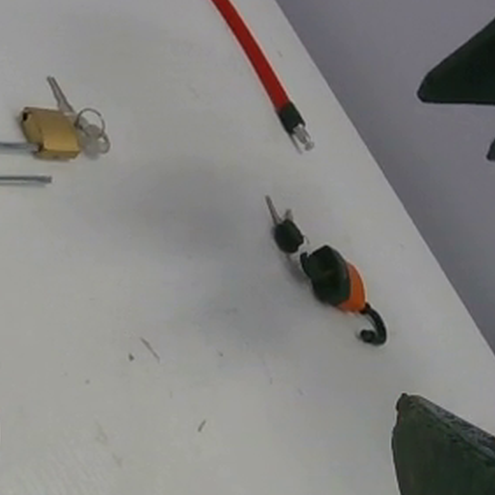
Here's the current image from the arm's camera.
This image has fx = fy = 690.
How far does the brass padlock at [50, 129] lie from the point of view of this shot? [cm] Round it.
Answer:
It's 38 centimetres away.
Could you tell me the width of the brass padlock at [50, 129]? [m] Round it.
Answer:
Maybe 0.03 metres.
